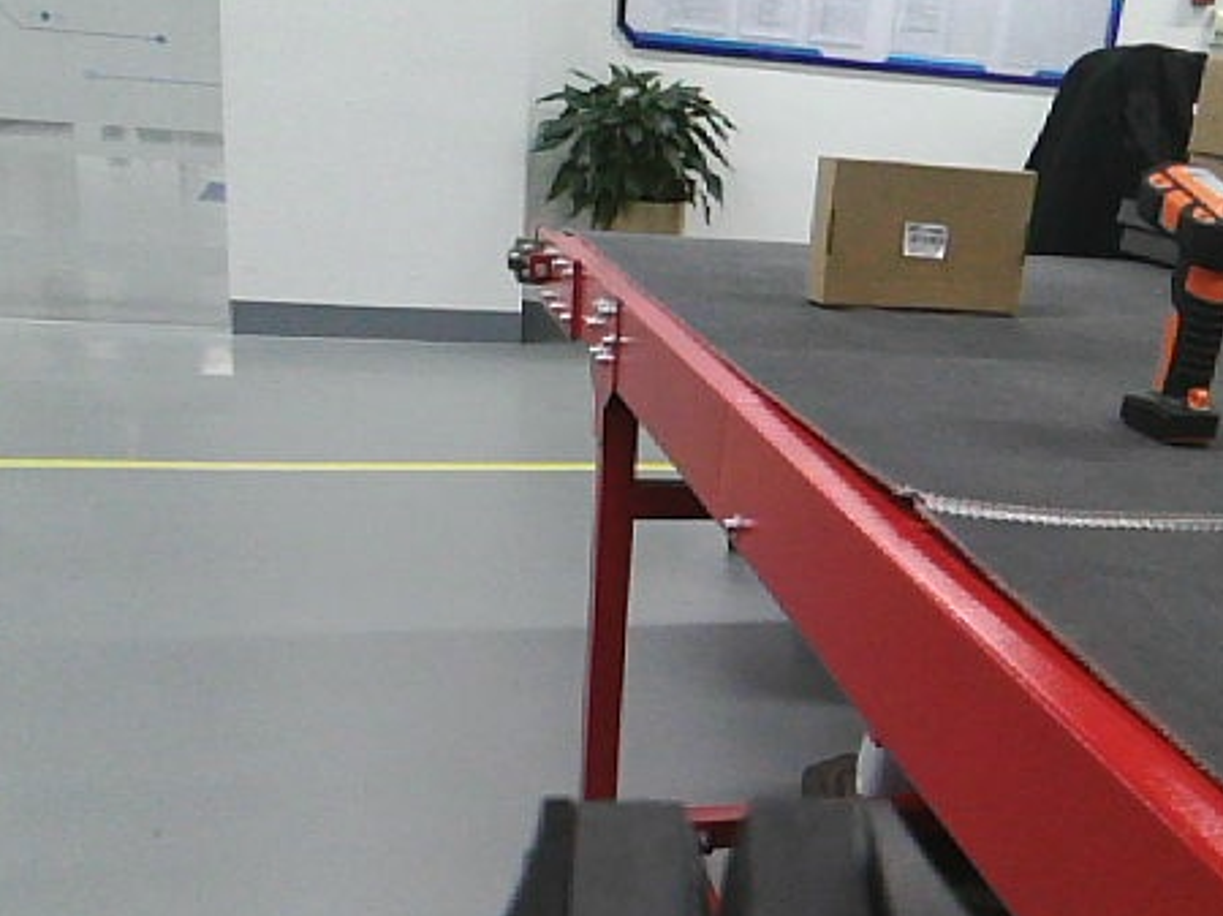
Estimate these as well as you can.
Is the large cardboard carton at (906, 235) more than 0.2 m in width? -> no
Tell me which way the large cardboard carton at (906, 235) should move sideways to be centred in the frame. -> left
